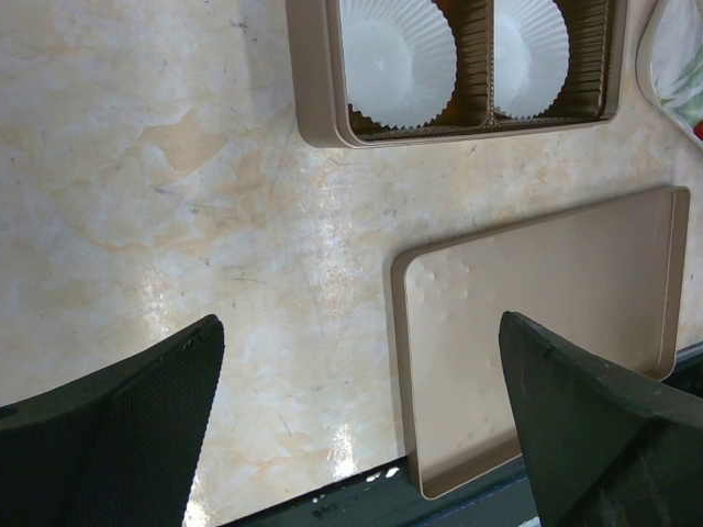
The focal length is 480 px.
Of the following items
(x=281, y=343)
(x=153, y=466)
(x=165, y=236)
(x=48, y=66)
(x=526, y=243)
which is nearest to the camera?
(x=153, y=466)

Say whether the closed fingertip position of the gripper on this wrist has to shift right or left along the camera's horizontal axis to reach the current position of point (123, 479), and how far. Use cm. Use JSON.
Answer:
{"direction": "left", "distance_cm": 4.5}

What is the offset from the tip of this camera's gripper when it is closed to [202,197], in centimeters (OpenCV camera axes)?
(-8.4, -5.5, 11.0)

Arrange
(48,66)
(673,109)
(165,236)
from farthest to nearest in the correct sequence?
(673,109) → (165,236) → (48,66)

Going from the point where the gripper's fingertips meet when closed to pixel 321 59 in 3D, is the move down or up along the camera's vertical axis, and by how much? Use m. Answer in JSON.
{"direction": "up", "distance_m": 0.117}

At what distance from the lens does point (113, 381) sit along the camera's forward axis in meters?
0.092

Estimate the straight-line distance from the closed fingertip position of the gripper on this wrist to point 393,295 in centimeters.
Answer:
18.1

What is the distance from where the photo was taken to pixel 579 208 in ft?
1.284

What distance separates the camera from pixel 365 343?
0.329 meters

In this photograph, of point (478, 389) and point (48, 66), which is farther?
point (478, 389)

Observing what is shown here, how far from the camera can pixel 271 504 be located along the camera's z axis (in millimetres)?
325

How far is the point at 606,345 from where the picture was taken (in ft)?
1.478

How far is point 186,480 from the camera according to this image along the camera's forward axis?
0.117 metres

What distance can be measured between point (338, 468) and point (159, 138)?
25.0 cm

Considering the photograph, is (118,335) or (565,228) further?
(565,228)

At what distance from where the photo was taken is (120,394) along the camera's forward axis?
0.086m

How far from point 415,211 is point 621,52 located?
0.536ft

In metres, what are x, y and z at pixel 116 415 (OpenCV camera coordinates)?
(-0.042, 0.027, 0.084)

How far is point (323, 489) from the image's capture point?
34.1 centimetres

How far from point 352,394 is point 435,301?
3.52 inches

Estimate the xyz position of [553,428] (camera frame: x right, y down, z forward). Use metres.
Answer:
(0.046, 0.038, 0.106)

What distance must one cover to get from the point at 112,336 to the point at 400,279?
0.577ft

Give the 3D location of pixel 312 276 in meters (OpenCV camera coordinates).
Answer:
(-0.024, 0.008, 0.299)

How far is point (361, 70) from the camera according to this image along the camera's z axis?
27.5 centimetres

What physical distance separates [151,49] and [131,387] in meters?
0.200

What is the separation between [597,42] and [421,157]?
0.134 metres

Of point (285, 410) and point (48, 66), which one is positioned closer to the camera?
point (48, 66)
